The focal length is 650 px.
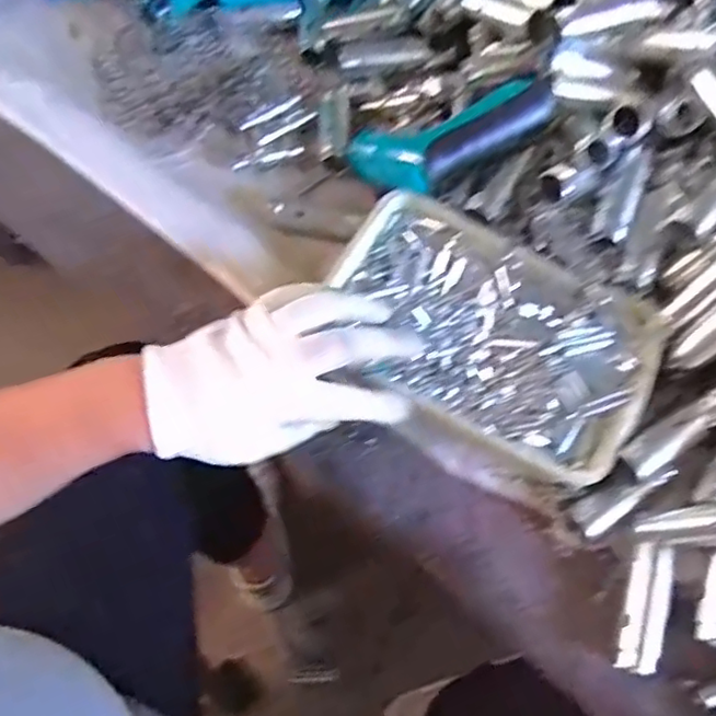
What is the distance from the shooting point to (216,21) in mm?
547

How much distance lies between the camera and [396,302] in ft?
1.396

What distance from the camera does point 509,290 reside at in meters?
0.432

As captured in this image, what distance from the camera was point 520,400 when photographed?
16.08 inches

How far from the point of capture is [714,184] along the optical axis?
1.370 ft

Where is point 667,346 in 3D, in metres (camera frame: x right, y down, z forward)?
(0.203, -0.008, 0.428)

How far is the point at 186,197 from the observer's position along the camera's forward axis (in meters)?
0.493

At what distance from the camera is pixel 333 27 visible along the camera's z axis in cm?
55.1

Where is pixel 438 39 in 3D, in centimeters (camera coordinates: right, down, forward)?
(6.7, -26.4, 54.1)

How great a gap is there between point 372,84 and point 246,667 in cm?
76.4

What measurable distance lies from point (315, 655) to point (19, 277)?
2.893ft

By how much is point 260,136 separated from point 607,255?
0.905ft

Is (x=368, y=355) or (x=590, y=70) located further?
(x=590, y=70)

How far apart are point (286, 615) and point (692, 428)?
691 millimetres

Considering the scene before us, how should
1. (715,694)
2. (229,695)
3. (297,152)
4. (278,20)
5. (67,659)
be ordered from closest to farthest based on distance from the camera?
(67,659)
(715,694)
(297,152)
(278,20)
(229,695)

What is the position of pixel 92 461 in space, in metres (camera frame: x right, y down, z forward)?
(-0.156, 0.061, 0.384)

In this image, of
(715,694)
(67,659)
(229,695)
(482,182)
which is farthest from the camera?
(229,695)

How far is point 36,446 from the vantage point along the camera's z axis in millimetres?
380

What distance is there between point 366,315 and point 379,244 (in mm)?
92

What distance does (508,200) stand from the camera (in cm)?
44.8

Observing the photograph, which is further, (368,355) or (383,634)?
(383,634)

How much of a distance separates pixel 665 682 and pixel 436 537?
0.148 m

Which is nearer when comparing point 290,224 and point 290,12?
point 290,224
